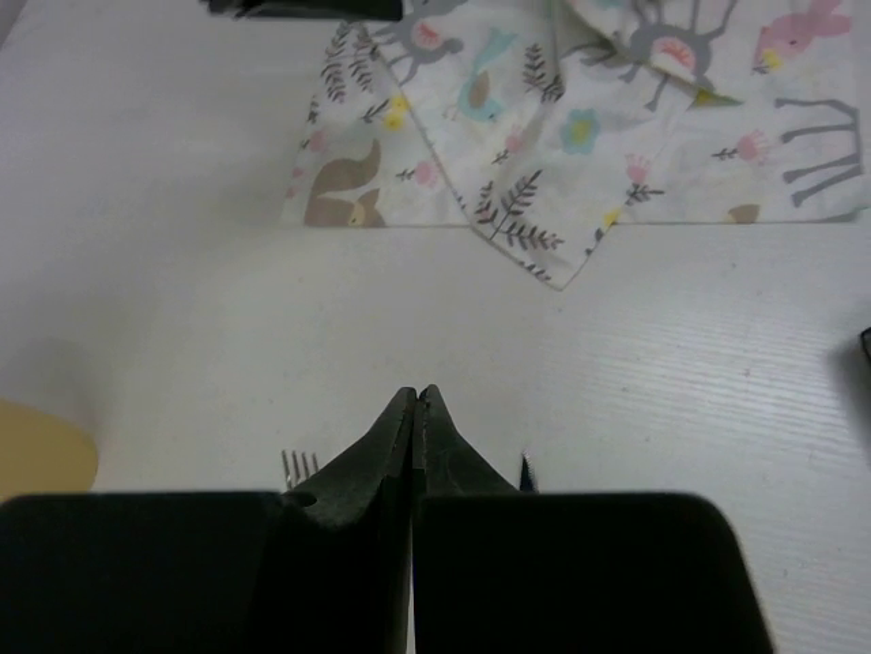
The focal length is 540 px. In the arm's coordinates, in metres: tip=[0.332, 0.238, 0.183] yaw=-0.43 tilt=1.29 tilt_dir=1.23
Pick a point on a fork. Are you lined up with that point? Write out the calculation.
Fork: pixel (304, 457)
Where the gripper would land if lowered vertically: (514, 475)
Offset right in the picture ≈ -0.123 m
Offset up in the picture ≈ 0.016 m
Picture right, in the arm's axes = (cos(yaw), sin(yaw)) = (cos(-0.43), sin(-0.43)) = (0.909, -0.417)
Picture up, in the arm's axes = (-sin(yaw), cos(yaw)) = (0.417, 0.909)
Move = offset right × picture right + offset up × picture up = -0.123 × (0.909, -0.417) + 0.016 × (0.417, 0.909) = (-0.105, 0.066) m
Goal = tip + move = (0.332, 0.238) + (-0.105, 0.066) = (0.227, 0.304) m
Length of the move = √((-0.105)² + 0.066²) = 0.124 m
Lined up (within 0.02 m)? 0.124 ≥ 0.02, so no
